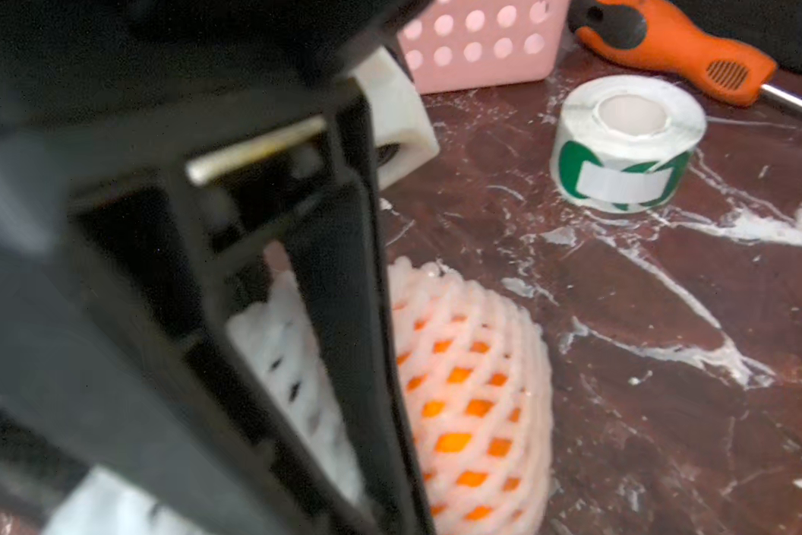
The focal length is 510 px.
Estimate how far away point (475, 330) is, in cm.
10.8
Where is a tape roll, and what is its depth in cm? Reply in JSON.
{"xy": [630, 123], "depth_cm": 21.6}
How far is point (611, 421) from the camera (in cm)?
16.9
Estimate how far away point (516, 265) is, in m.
0.210
